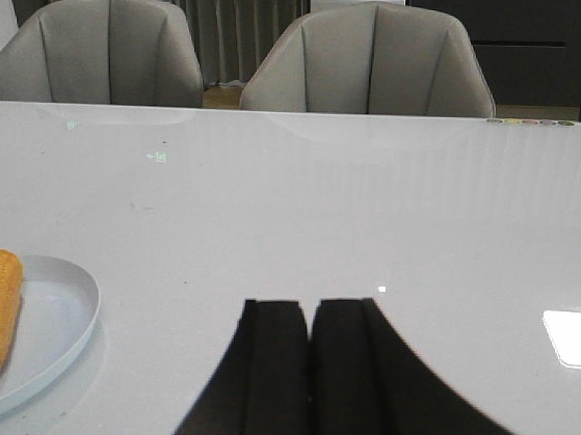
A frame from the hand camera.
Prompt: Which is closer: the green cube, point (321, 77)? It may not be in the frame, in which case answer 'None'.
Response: None

Prompt: What is the Euclidean distance between the plate at (60, 317) and point (105, 7)? It may not be in the frame, in which case answer 'None'.
Response: Close to 101.3 cm.

Prompt: Need depth of point (3, 92) from the camera.
Response: The camera is 114.2 cm from point (3, 92).

Prompt: dist point (425, 58) to point (535, 187)?
Response: It's about 46.1 cm.

